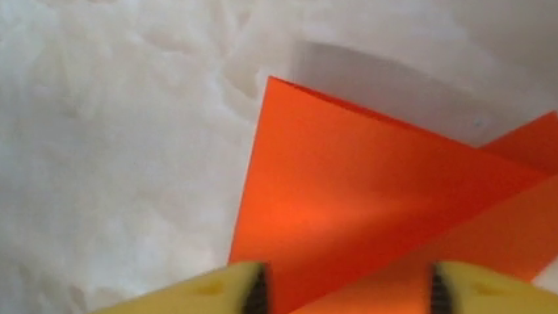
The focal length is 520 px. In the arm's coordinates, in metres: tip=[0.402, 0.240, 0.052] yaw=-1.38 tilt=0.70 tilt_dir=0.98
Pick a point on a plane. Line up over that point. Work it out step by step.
Plane: pixel (373, 180)
Where the gripper would land: (387, 265)
Error right in the picture ≈ -0.007 m
Error up in the picture ≈ 0.017 m
Picture right, in the arm's axes = (cos(yaw), sin(yaw)) = (cos(-1.38), sin(-1.38)) = (0.190, -0.982)
Picture up, in the arm's axes = (-sin(yaw), cos(yaw)) = (0.982, 0.190)
Move = error right × picture right + error up × picture up = -0.007 × (0.190, -0.982) + 0.017 × (0.982, 0.190) = (0.015, 0.010) m
New position = tip + move = (0.402, 0.240) + (0.015, 0.010) = (0.417, 0.250) m
Distance to move = √(0.015² + 0.010²) = 0.018 m
Lined up already (within 0.02 m)? 0.018 < 0.02, so yes
